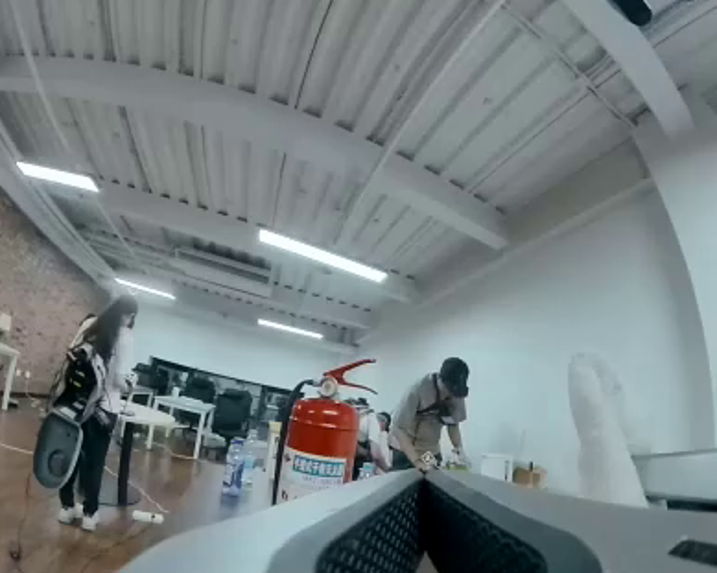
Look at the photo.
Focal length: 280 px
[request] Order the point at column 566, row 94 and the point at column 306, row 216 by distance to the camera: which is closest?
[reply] The point at column 566, row 94, I think.
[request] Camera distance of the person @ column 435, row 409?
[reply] The camera is 1.66 meters from the person @ column 435, row 409.
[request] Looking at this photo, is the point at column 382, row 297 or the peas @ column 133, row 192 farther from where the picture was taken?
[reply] No peas in view, so I can't say.
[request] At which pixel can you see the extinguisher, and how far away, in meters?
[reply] column 321, row 437, 0.44 meters
